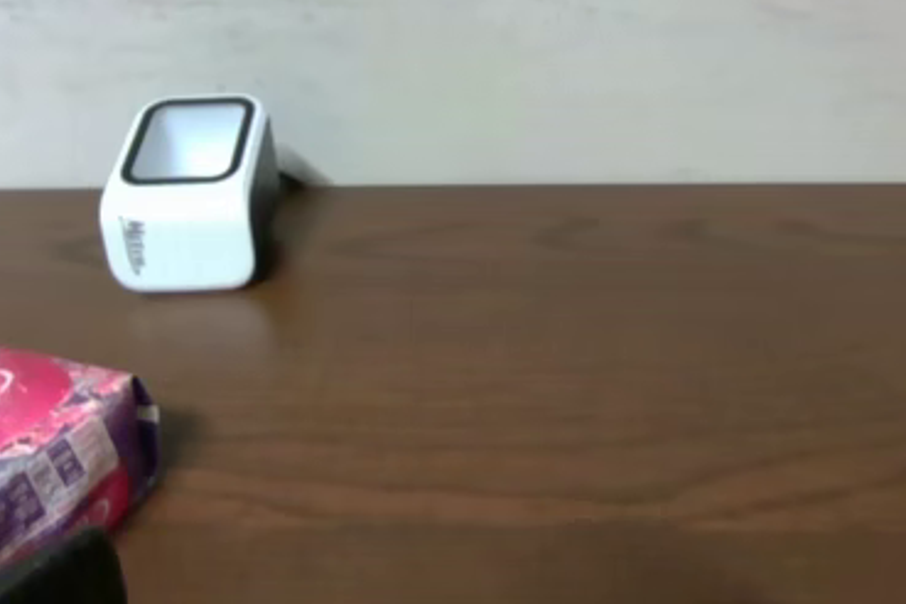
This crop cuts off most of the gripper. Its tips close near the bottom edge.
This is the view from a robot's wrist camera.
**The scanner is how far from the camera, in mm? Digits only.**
456

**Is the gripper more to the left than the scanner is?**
No.

